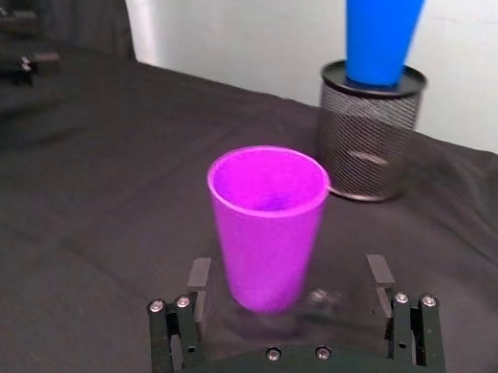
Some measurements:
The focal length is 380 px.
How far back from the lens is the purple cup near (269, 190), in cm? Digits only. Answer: 23.5
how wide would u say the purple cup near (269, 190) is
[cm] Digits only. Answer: 5.4
